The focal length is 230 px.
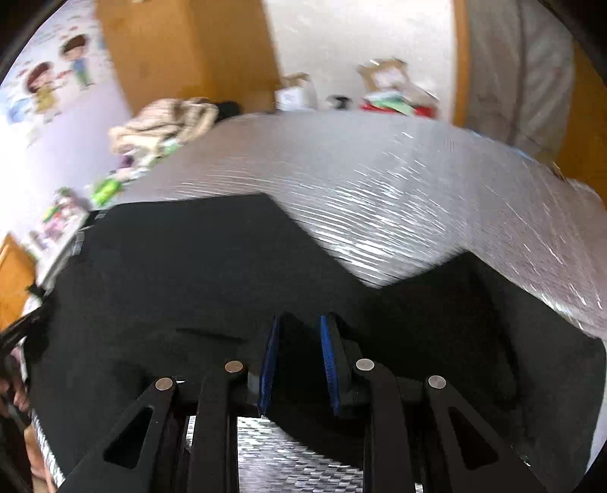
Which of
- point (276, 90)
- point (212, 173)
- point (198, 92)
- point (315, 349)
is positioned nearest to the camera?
point (315, 349)

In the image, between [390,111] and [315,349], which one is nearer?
[315,349]

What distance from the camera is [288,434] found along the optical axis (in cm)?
10.1

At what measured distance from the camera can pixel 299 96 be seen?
1025 millimetres

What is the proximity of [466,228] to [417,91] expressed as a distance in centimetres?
93.3

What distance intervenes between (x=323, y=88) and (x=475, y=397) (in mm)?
1399

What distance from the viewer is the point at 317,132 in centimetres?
32.7

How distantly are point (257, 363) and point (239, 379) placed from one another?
0.010 meters

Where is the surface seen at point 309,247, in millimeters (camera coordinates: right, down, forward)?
(5, -9, 165)

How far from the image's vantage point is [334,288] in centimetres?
14.1

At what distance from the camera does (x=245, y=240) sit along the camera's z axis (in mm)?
176

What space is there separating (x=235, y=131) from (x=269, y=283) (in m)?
0.405

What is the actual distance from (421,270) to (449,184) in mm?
126

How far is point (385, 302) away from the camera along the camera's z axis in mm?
130

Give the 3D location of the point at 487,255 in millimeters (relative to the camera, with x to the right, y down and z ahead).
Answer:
(147, -4, 144)

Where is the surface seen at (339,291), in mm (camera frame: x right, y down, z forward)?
(22, 19, 139)

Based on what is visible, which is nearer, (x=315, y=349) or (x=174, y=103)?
(x=315, y=349)

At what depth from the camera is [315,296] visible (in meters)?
0.139

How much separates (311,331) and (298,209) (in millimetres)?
122

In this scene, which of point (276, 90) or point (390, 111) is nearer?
point (390, 111)

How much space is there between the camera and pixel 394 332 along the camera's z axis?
11.8cm

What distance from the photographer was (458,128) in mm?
292

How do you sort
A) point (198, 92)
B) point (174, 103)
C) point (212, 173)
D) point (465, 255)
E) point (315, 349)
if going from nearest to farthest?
point (315, 349) < point (465, 255) < point (212, 173) < point (174, 103) < point (198, 92)
